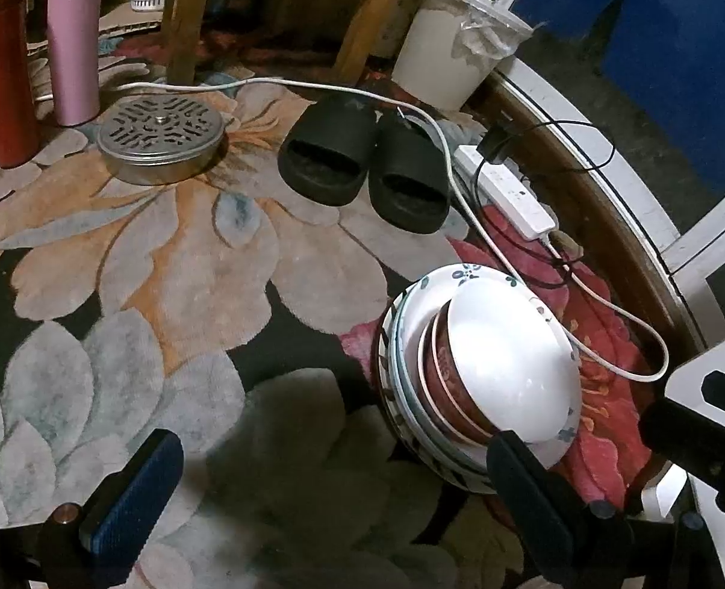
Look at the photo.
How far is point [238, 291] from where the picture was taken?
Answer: Roughly 289 mm.
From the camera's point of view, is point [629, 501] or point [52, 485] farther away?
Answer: Point [629, 501].
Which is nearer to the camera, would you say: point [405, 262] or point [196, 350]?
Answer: Point [196, 350].
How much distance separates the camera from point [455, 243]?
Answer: Roughly 433 mm.
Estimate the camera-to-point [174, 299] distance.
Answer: Roughly 264 mm.
